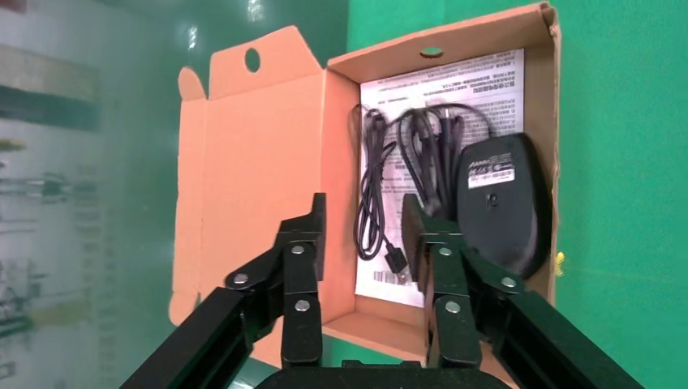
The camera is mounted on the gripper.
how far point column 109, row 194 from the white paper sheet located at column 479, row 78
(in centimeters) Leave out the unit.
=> 67.0
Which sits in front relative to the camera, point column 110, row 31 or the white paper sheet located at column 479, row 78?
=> white paper sheet located at column 479, row 78
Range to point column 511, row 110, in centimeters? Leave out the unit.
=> 25.0
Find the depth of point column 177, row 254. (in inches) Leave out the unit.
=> 19.3
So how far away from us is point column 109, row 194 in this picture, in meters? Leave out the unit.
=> 0.652
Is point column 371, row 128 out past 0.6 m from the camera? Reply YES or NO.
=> NO
